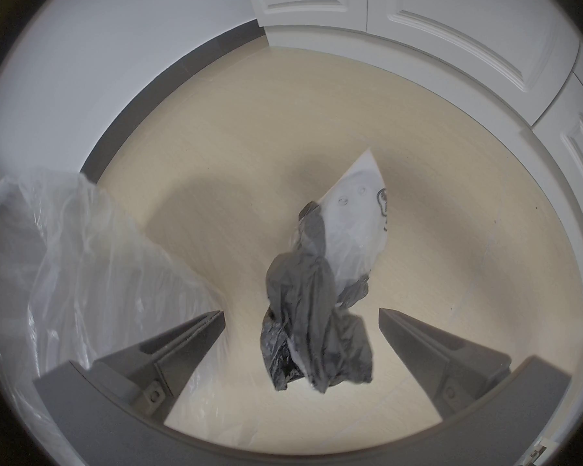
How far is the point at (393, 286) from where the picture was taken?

Around 0.171 metres.

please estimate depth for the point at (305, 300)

Around 0.085 metres.

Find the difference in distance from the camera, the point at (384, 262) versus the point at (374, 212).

Around 0.056 metres.

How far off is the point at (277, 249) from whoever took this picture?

Around 0.210 metres.

